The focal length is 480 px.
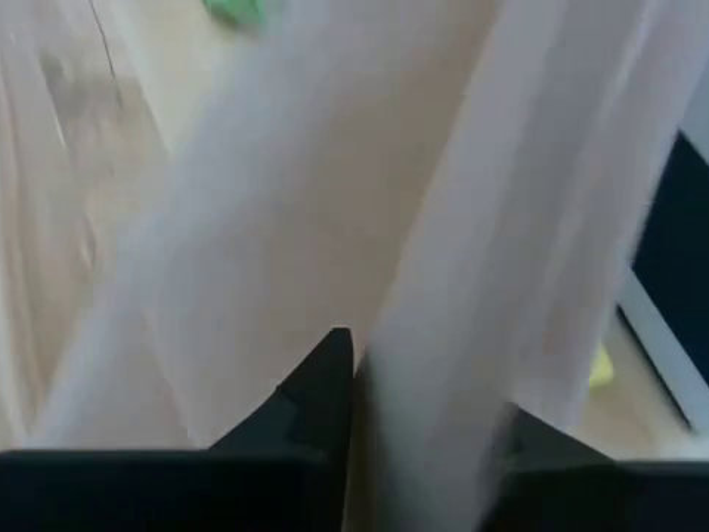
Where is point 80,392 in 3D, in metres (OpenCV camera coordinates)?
(-0.100, 0.046, 0.168)

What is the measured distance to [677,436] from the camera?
0.252 m

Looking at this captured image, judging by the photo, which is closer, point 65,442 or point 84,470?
point 84,470

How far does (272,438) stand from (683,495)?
0.138 feet

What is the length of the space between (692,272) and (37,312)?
0.284 metres

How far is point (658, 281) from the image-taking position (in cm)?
24.8

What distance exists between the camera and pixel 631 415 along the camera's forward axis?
0.816 feet

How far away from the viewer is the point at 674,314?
24.4cm

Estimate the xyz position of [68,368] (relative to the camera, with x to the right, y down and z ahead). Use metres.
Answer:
(-0.106, 0.038, 0.171)

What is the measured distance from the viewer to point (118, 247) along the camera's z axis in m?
0.199

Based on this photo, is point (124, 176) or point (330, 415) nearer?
point (330, 415)

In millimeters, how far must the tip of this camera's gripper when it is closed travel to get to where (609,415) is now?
190

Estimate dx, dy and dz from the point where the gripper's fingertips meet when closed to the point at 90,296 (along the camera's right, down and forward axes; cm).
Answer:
(-11.1, -0.7, 7.6)

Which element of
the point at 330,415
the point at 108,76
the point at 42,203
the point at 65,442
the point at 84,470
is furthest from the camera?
the point at 108,76

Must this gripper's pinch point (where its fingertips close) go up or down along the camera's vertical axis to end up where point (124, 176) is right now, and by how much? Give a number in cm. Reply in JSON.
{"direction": "up", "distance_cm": 6.0}

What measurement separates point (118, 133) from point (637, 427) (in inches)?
11.64

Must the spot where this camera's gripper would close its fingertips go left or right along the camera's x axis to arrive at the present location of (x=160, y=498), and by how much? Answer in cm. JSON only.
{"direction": "left", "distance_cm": 2.0}

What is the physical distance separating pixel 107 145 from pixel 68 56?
0.201 feet

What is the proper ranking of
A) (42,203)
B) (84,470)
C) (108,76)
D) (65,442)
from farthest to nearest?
(108,76) → (42,203) → (65,442) → (84,470)

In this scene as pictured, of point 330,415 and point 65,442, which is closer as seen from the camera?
point 330,415

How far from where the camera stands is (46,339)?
6.81 inches

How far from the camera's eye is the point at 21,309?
6.88 inches

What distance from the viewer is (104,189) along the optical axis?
21.0 centimetres

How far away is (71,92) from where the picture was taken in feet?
0.750

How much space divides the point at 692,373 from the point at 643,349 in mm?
29

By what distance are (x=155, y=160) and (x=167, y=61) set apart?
0.070 meters

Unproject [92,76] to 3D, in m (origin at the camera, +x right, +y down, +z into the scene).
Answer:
(-0.134, -0.097, 0.237)
